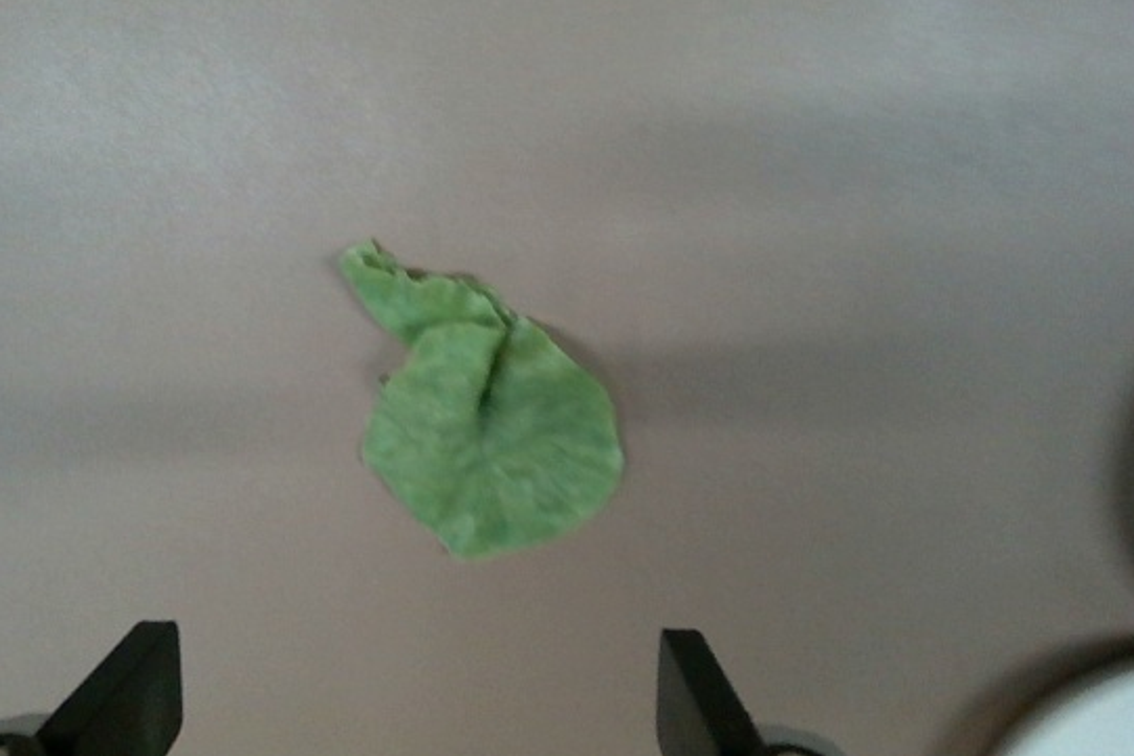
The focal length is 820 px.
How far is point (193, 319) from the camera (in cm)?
33.5
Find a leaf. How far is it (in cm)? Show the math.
Position in the image: (491, 434)
Edges: (379, 473), (532, 321)
Apparent size = √((532 − 379)² + (473 − 321)²) = 216 px
Actual size ≈ 9.2 cm
Depth = focal length × actual size ÷ apparent size = 820 × 9.2 ÷ 216 = 34.9 cm
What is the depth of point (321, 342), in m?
0.338
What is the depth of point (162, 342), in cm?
33.8
